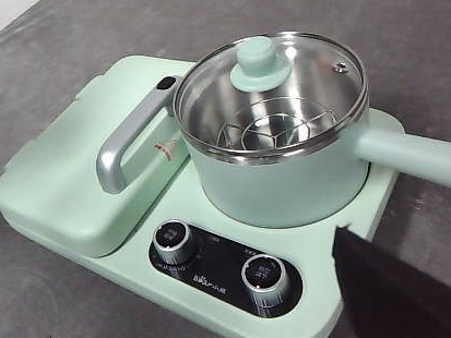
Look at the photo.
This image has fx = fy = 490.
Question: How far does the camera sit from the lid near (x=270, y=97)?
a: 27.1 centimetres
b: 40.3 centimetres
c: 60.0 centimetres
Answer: b

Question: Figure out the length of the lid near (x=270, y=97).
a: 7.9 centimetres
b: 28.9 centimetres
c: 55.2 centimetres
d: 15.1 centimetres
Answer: d

